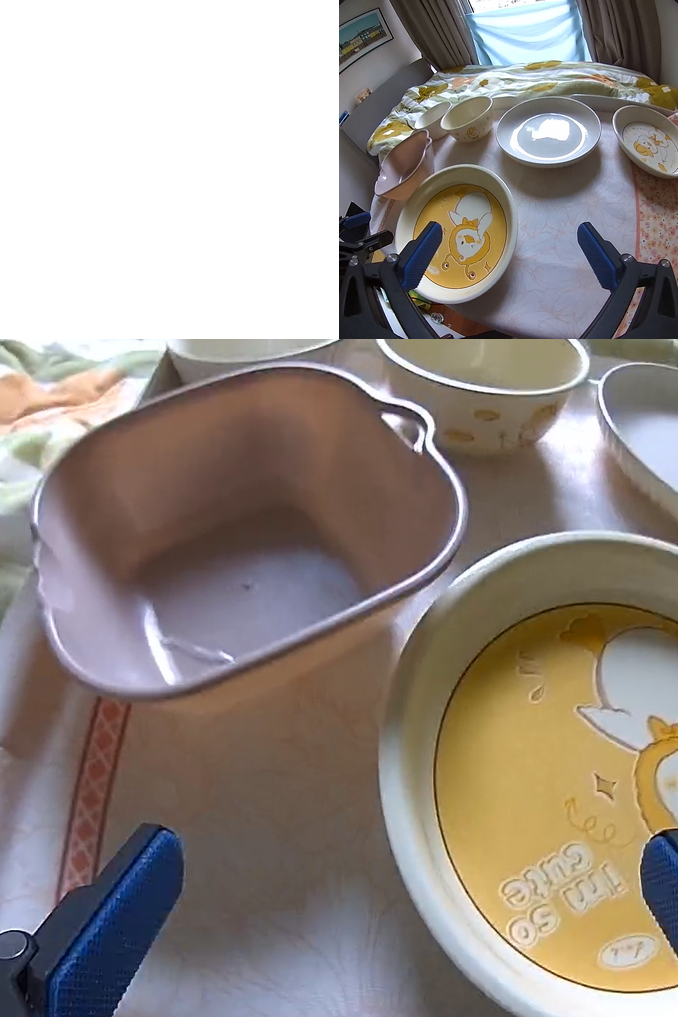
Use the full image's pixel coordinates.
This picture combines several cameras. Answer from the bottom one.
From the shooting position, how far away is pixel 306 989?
6.51 inches

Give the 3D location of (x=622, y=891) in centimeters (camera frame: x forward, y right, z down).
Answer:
(16.9, 10.1, 7.9)

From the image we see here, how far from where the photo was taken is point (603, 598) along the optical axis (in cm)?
22.6

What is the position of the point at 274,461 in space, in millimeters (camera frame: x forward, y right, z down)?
(257, -34, -107)

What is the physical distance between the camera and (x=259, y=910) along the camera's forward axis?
17.9cm

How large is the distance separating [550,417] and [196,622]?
0.205 m

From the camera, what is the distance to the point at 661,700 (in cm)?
20.6

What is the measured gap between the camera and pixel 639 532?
26.2 centimetres

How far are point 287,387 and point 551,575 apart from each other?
150mm

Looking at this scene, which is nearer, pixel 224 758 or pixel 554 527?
pixel 224 758

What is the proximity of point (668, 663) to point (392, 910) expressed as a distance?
6.34 inches

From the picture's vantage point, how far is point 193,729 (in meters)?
0.214

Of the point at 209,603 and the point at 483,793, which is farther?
the point at 209,603

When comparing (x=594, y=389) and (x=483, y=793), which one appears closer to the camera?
(x=483, y=793)

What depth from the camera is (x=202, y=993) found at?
0.541ft

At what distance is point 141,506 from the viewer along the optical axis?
0.241m

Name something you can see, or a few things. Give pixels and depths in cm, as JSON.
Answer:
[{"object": "pink plastic tub", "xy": [246, 541], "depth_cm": 25.9}]

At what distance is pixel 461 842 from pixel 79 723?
163mm
